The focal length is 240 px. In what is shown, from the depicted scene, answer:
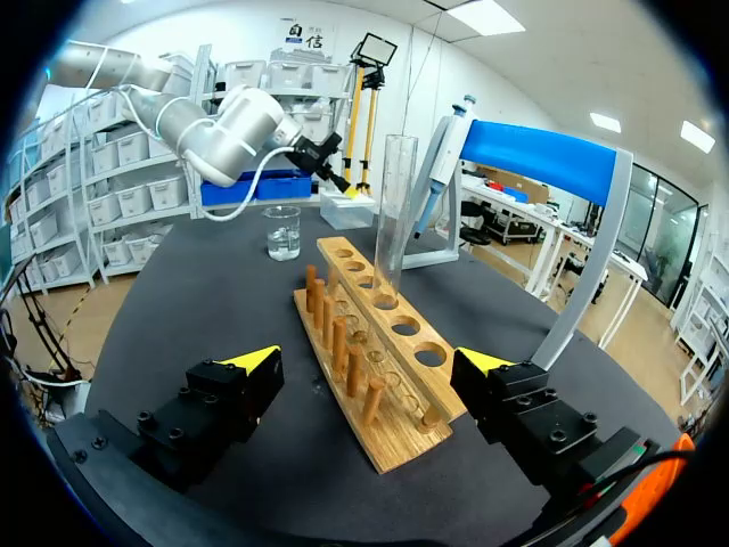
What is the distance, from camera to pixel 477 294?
36.8 cm

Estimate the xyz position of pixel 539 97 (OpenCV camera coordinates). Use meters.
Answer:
(3.008, -2.983, 2.642)

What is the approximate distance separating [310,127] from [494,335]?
67.63 inches

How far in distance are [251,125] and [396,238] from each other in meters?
0.317

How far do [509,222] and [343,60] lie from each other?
276.0cm

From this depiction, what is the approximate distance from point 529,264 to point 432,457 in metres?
3.052

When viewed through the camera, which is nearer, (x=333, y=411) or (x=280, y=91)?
(x=333, y=411)

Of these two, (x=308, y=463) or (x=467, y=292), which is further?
(x=467, y=292)

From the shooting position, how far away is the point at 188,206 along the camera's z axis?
1374 millimetres

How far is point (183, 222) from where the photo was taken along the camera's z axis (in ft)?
1.738

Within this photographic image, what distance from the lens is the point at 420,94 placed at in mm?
2214

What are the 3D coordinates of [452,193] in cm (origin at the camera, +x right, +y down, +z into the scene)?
(15.0, -13.1, 40.2)

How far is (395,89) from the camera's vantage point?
2087 millimetres

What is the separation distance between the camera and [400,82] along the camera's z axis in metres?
2.057

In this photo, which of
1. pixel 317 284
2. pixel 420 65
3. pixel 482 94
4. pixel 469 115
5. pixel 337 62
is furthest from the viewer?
pixel 482 94

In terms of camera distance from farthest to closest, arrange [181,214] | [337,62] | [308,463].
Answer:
[337,62], [181,214], [308,463]

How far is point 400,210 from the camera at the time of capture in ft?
0.513

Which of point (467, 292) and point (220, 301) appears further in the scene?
point (467, 292)

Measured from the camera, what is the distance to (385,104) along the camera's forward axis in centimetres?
213.6

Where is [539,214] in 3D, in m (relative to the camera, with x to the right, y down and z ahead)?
(1.227, -0.369, 1.396)

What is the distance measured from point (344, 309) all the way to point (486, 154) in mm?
271

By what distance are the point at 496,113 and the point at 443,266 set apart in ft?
12.162

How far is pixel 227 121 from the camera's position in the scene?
0.910ft
